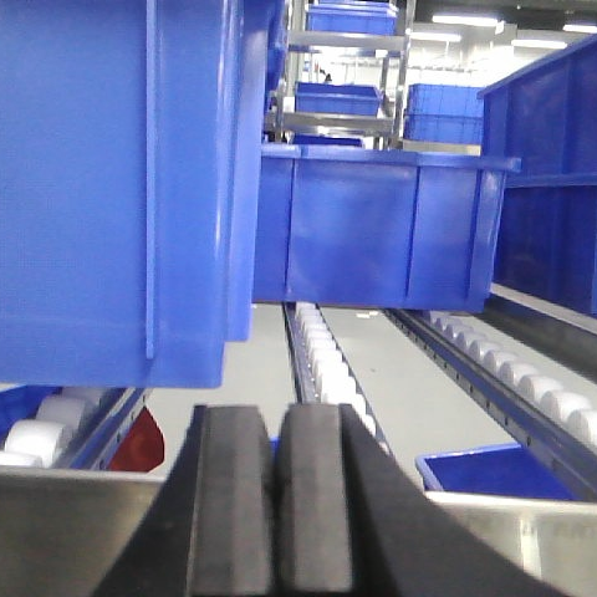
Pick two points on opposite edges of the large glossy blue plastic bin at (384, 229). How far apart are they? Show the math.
Physical size: about 16.7 cm
Opposite edges: (379, 306), (390, 152)
Size in pixels = sqrt((390 - 379)^2 + (306 - 152)^2) = 154 px
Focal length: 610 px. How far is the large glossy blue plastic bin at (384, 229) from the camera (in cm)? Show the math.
Depth = focal length * physical size / size in pixels = 610 * 16.7 / 154 = 66.1 cm
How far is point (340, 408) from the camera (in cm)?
10.3
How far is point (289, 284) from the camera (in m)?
0.678
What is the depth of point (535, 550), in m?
0.218
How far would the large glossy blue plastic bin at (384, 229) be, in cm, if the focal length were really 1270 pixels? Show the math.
Depth = focal length * physical size / size in pixels = 1270 * 16.7 / 154 = 137.7 cm
